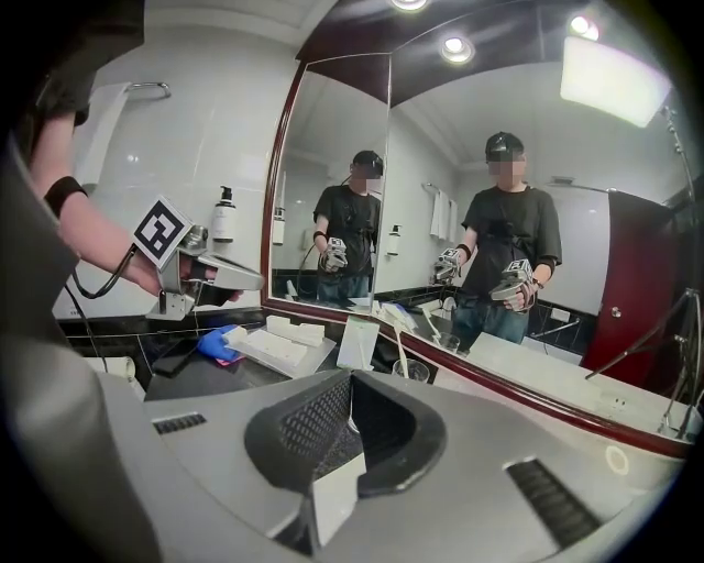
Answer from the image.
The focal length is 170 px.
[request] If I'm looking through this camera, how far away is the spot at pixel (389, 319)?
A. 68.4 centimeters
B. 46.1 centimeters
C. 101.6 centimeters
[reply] B
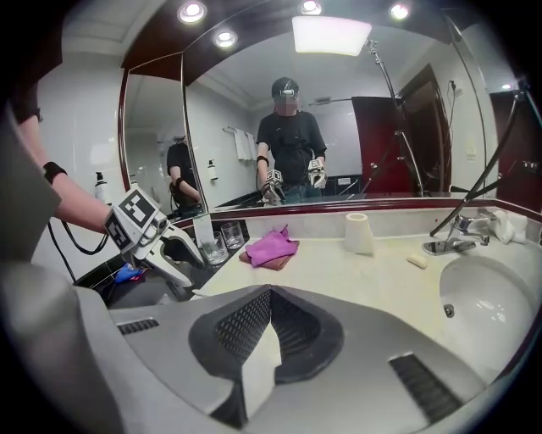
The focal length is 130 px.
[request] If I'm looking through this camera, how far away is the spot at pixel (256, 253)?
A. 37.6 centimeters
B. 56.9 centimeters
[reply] A
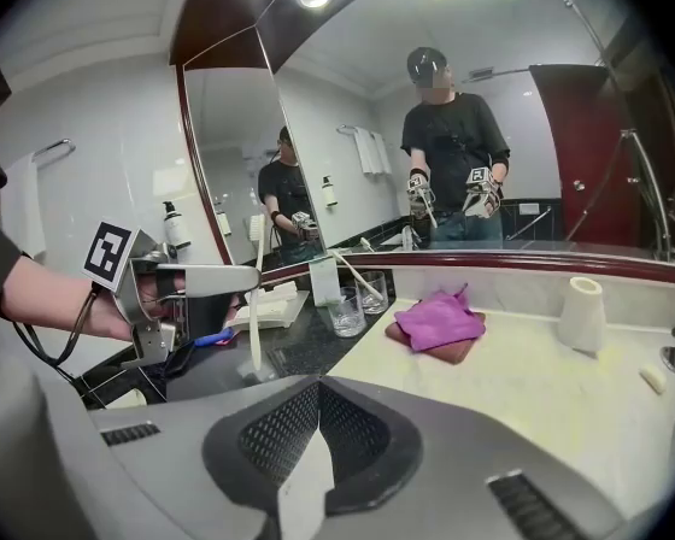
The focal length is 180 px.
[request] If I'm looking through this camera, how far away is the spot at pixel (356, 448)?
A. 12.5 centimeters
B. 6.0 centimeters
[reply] B
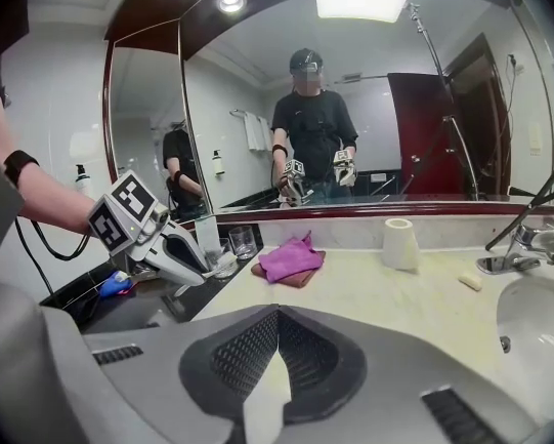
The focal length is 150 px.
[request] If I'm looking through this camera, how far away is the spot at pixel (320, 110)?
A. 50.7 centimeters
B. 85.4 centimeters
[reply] B
